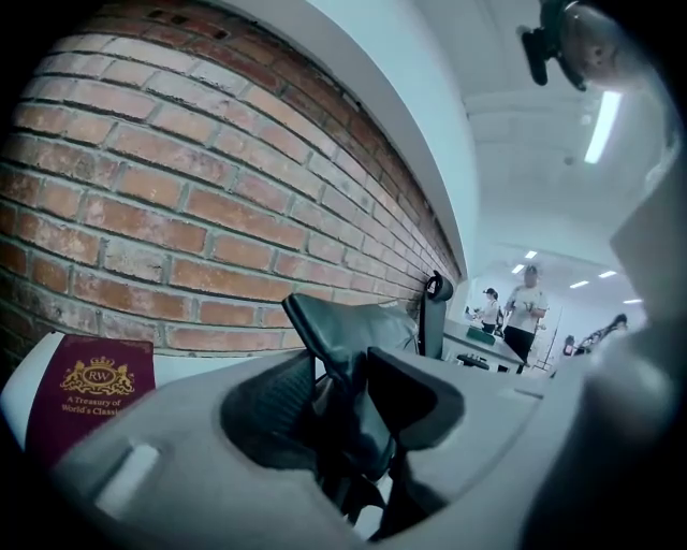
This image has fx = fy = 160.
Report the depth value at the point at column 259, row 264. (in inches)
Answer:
11.4
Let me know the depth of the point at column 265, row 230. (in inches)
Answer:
11.2
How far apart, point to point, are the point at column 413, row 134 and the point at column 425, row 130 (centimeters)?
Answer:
4.5
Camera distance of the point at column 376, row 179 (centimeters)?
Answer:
46.3
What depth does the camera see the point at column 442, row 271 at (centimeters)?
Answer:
127.0
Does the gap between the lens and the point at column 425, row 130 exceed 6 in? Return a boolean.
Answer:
true
